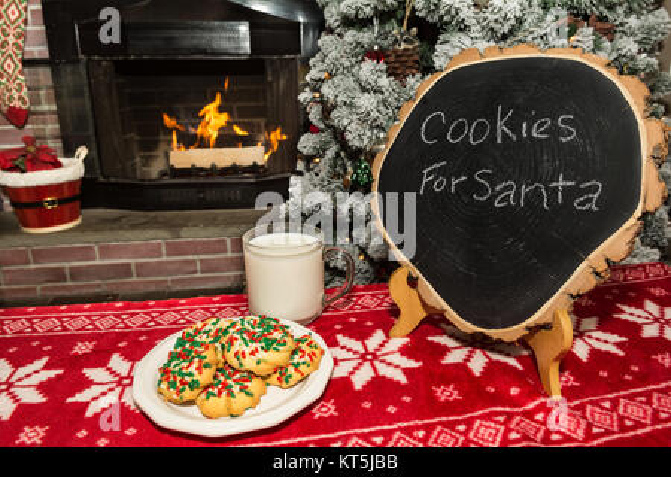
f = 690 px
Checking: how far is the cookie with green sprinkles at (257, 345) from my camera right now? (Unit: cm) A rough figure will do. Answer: 64 cm
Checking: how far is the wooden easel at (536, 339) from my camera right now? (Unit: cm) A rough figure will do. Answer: 68 cm
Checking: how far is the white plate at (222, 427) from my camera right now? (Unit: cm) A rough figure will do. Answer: 59 cm
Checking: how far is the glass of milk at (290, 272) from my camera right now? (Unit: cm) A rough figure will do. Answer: 77 cm
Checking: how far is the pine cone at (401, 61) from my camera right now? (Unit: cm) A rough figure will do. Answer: 96 cm
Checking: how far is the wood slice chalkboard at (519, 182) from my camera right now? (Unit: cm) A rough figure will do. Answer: 66 cm
